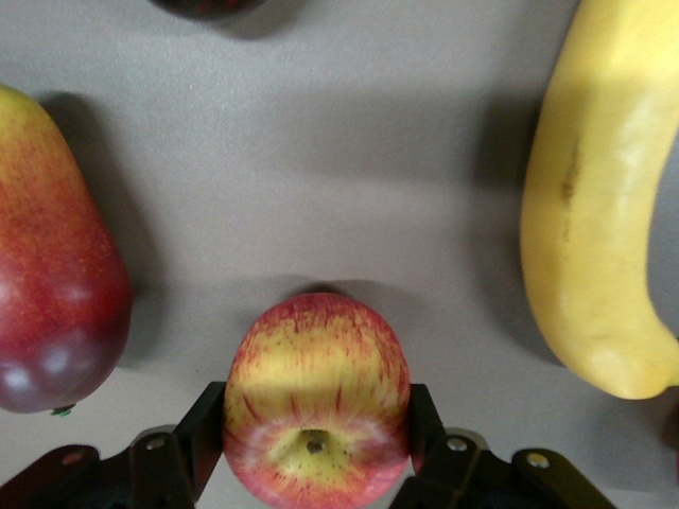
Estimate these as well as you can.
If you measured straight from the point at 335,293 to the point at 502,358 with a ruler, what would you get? Approximately 8.4 cm
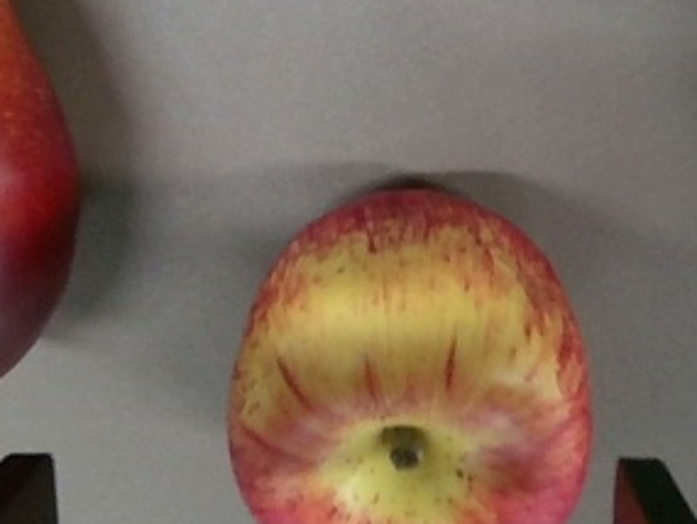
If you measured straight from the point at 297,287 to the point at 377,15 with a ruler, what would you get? Approximately 6.4 cm
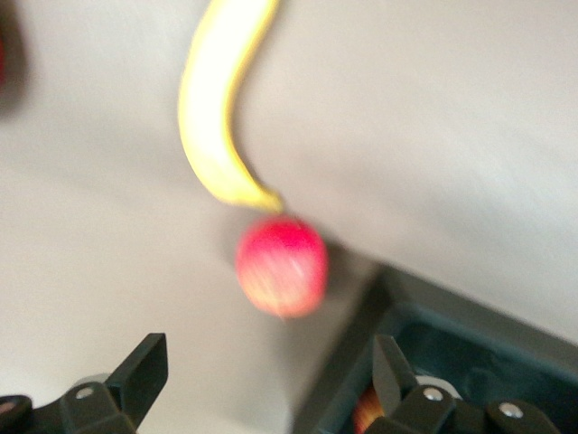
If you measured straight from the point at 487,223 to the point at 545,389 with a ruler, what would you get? Approximately 19.6 cm
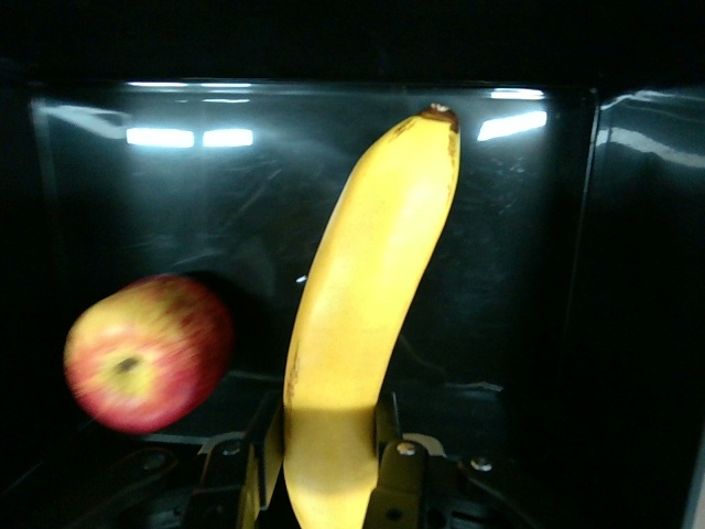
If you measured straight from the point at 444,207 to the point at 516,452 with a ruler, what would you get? Approximately 18.8 cm
